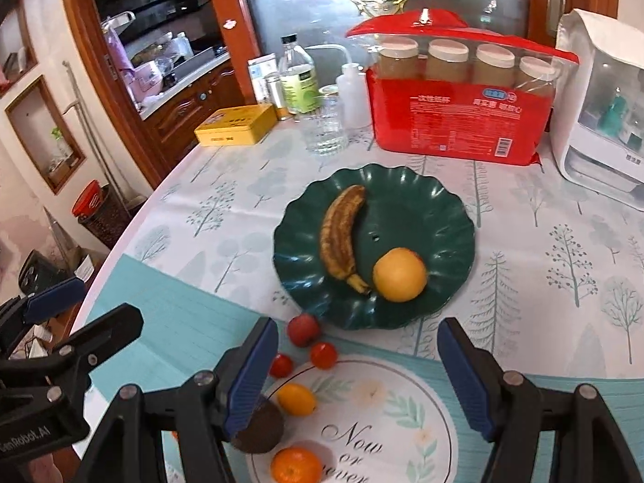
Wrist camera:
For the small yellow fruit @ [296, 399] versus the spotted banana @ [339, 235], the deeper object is the spotted banana.
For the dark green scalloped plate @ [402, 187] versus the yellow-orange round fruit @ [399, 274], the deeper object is the dark green scalloped plate.
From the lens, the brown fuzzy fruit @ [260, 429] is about 0.189 m away.
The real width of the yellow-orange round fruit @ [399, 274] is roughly 0.054 m.
